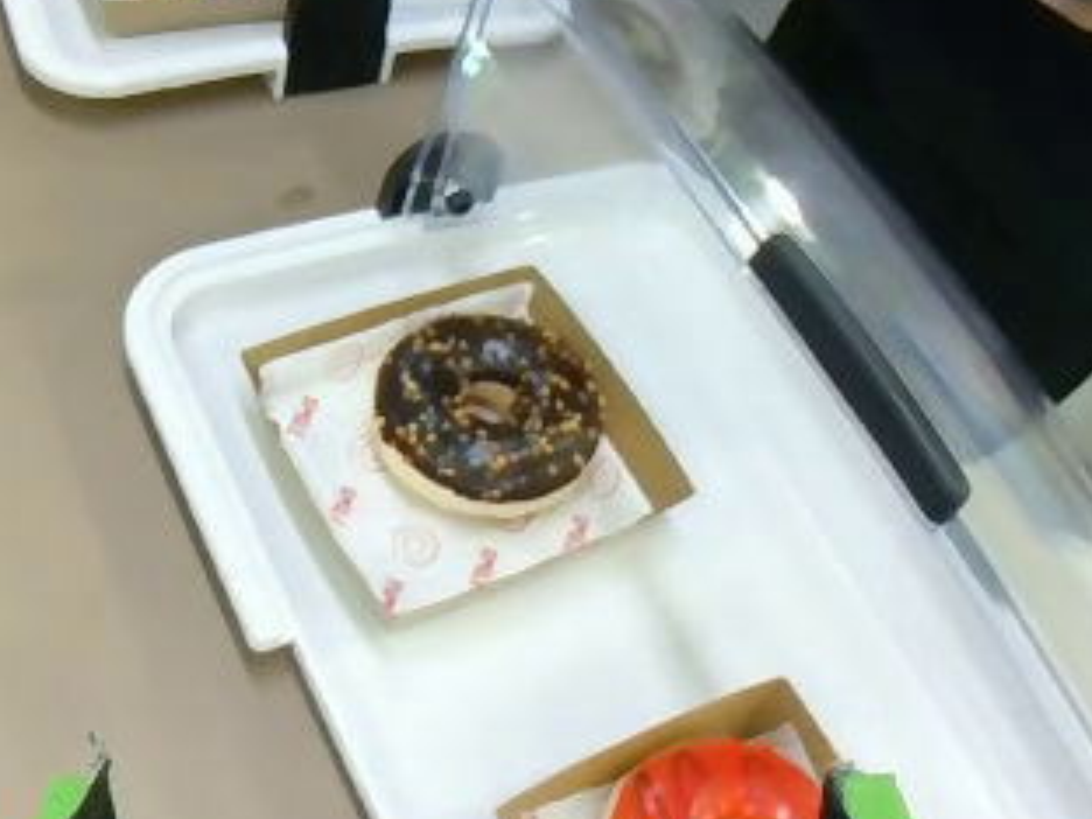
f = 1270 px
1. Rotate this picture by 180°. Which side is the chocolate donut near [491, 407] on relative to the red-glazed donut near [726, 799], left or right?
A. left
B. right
B
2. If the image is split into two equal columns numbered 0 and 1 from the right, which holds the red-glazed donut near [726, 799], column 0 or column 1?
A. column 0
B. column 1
A
